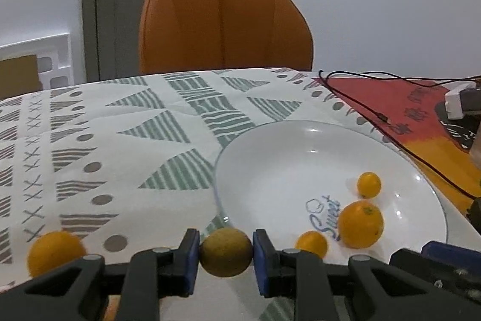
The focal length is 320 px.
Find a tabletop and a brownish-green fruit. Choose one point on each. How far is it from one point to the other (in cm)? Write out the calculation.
Tabletop: at (402, 94), depth ≈ 58.7 cm
Brownish-green fruit: at (226, 252), depth ≈ 13.1 cm
Difference in the image plane ≈ 40.9 cm
Depth difference = 58.7 − 13.1 = 45.6 cm
Total distance = √(difference in the image plane² + depth difference²) = √(40.9² + 45.6²) = 61.3 cm
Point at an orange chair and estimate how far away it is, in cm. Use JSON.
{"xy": [225, 22], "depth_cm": 76.9}
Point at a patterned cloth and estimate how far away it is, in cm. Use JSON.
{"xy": [61, 150], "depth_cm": 30.4}
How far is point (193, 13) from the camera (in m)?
0.700
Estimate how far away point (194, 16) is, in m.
0.704
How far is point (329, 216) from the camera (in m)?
0.272
